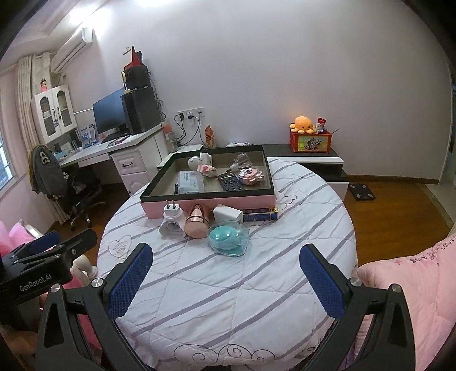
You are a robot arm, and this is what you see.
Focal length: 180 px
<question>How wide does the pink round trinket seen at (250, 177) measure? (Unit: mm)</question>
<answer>59 millimeters</answer>
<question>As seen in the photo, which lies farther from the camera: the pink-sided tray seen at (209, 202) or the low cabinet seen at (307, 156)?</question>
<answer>the low cabinet</answer>
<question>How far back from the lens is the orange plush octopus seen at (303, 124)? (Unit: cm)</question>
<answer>115.4 centimeters</answer>
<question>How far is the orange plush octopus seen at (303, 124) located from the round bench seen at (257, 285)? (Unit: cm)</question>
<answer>126.9 centimeters</answer>
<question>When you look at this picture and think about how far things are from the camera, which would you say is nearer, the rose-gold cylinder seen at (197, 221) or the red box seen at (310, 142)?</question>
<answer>the rose-gold cylinder</answer>
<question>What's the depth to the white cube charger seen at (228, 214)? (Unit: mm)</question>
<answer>305 millimeters</answer>
